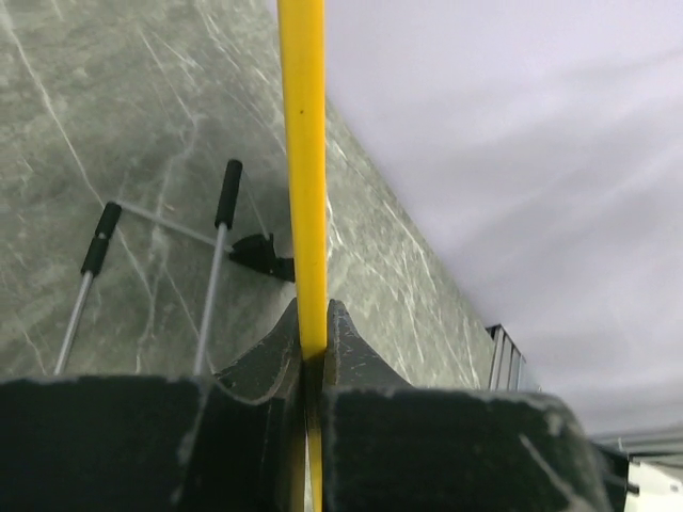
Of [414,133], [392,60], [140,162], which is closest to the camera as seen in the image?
[140,162]

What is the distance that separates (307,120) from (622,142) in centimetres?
59.0

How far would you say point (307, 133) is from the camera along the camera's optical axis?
2.69 inches

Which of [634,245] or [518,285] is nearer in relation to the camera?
[634,245]

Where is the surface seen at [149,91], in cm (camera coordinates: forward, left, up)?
(36.4, 16.7, 14.8)

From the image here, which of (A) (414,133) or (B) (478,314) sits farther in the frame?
(B) (478,314)

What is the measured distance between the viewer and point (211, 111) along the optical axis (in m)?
0.410

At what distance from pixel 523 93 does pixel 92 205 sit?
50.6 cm

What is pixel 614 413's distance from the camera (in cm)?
72.3

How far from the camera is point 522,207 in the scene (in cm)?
60.4

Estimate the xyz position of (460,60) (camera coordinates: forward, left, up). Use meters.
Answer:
(0.540, -0.157, 0.258)

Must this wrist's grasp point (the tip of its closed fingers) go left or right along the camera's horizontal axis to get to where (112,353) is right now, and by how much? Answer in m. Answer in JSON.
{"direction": "left", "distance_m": 0.139}

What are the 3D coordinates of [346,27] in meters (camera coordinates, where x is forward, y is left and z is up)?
(0.572, -0.009, 0.319)

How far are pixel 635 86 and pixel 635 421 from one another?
1.842ft

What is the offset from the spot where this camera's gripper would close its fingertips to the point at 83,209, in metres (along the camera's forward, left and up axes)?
(0.135, 0.170, 0.051)

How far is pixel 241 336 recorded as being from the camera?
1.110 feet

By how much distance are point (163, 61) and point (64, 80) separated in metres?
0.105

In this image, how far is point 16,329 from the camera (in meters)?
0.232

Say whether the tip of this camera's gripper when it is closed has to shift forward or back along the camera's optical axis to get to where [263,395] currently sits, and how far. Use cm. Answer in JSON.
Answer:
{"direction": "back", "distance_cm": 8.2}

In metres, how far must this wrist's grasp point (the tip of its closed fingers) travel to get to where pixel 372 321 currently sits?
0.330

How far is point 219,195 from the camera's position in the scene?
0.377 m

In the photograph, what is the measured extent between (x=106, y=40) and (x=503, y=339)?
2.240 ft

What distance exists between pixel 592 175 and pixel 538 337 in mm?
291

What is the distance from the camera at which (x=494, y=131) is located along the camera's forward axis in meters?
0.567

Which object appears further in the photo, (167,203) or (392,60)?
(392,60)

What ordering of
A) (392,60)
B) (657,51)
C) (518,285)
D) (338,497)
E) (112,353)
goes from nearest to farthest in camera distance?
(338,497) → (112,353) → (657,51) → (392,60) → (518,285)

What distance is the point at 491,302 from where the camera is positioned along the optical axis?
705 mm
